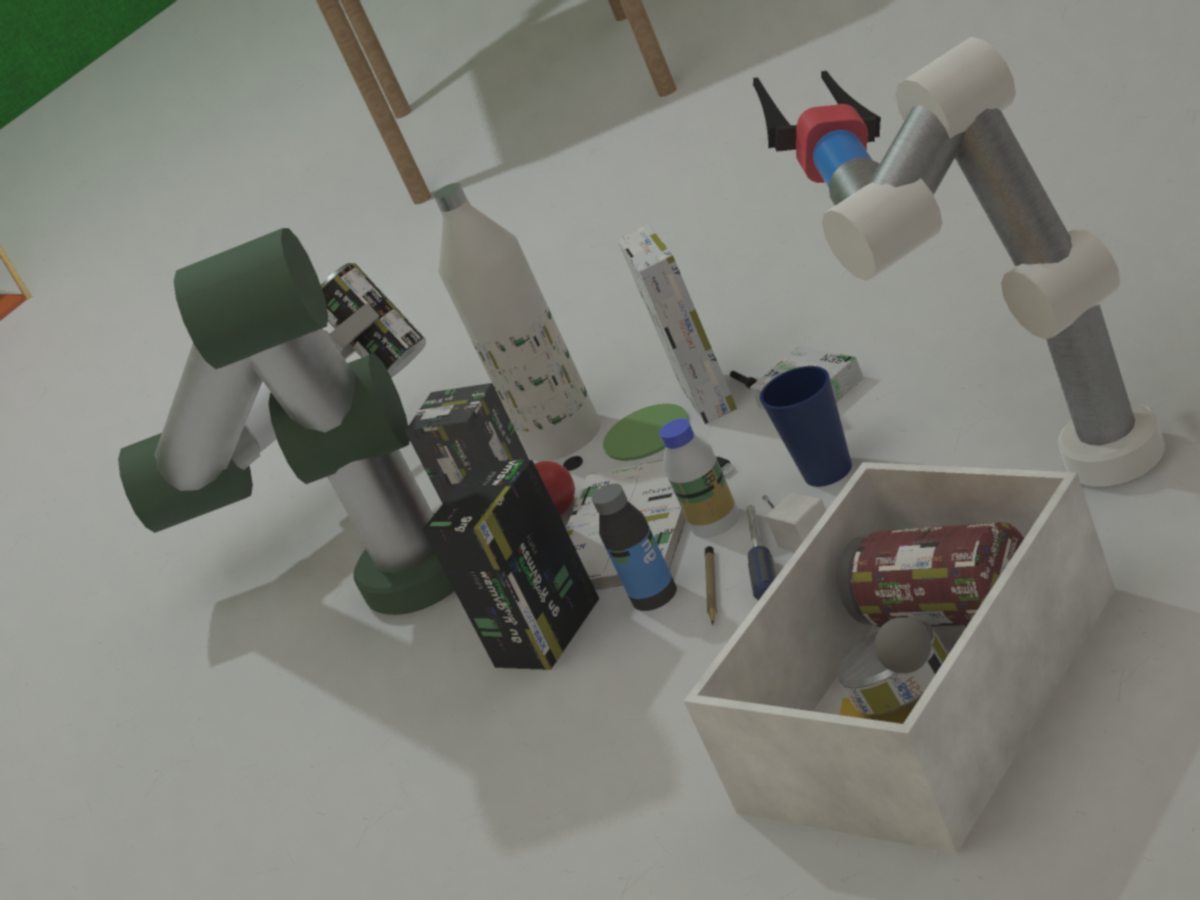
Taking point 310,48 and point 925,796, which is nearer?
point 925,796

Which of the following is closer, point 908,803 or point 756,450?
point 908,803

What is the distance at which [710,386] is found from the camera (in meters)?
2.17

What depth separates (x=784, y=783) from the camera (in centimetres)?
161.2

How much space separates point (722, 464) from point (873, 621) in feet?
1.31

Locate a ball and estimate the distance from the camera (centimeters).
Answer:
[902,645], 159.3 centimeters

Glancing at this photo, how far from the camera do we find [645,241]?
215.3 centimetres

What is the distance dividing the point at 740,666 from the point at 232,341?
55.9 cm

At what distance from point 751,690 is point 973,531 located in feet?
0.70

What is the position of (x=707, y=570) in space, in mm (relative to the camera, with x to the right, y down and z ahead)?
(99, 111, 1955)

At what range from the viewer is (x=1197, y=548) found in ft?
5.67

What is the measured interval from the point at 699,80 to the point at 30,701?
1.31 meters

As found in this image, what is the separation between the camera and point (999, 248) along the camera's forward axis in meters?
2.26

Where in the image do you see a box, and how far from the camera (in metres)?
[677, 323], 2.136 metres

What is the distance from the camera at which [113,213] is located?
11.457ft

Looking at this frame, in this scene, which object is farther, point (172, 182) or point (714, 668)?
point (172, 182)

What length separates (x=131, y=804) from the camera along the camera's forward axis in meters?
2.02

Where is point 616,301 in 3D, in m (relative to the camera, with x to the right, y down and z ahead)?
(0.020, -0.176, 2.509)

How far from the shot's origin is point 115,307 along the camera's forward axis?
10.267 feet
